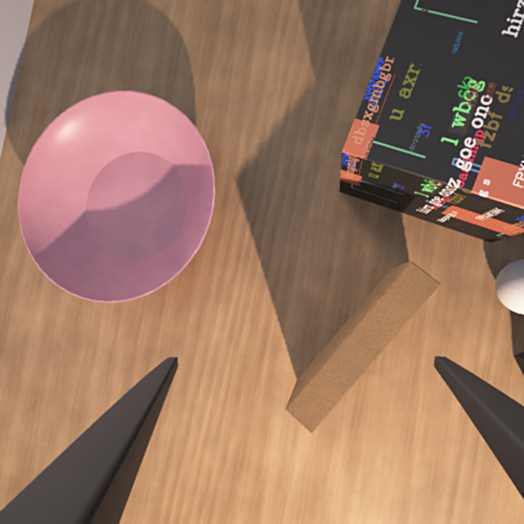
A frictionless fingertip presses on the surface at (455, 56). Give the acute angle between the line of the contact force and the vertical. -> ~0°
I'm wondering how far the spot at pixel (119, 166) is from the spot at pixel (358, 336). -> ~0.26 m
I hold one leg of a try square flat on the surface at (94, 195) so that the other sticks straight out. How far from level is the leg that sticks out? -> ~90°
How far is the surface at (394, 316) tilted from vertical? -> ~90°
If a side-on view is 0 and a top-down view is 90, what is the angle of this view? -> ~79°
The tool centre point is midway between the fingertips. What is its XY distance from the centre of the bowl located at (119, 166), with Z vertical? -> ~0.19 m
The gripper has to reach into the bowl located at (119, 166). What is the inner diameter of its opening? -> ~0.17 m
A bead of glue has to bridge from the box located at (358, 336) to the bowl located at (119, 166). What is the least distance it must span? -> ~0.12 m
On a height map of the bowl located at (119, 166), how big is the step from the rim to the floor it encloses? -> ~0.04 m
